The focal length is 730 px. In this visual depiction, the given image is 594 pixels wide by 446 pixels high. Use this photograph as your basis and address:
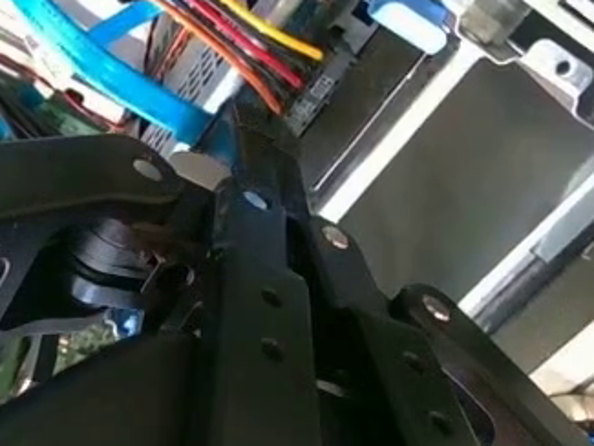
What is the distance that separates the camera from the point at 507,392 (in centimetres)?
11.3

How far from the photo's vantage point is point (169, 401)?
81 mm

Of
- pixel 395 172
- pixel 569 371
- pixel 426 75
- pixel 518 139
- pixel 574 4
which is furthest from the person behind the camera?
pixel 569 371

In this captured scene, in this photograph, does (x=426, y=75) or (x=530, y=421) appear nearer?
(x=530, y=421)

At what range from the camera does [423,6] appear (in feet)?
0.498

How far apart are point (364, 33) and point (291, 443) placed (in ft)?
0.352

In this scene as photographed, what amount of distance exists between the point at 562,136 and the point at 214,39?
96 mm

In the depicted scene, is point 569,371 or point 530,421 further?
point 569,371

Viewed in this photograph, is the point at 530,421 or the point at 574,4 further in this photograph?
the point at 574,4

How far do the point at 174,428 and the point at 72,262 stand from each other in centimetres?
4.0

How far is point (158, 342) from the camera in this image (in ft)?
0.288

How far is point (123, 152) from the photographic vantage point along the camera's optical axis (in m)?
0.114

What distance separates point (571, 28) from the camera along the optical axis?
0.495ft

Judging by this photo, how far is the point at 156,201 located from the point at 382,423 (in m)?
0.046

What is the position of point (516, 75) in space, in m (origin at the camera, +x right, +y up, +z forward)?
(0.070, 0.048, 0.244)

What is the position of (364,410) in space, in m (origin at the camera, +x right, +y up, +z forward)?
(0.008, -0.024, 0.097)

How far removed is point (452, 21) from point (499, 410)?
3.31 inches

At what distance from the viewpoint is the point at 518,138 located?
0.221 metres

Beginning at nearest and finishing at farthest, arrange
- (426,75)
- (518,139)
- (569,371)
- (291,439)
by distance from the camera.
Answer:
(291,439) → (426,75) → (518,139) → (569,371)

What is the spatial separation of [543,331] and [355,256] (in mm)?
79

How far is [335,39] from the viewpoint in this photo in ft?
0.523

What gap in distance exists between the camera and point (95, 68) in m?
0.154

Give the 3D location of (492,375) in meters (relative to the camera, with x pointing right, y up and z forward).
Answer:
(0.029, -0.023, 0.115)
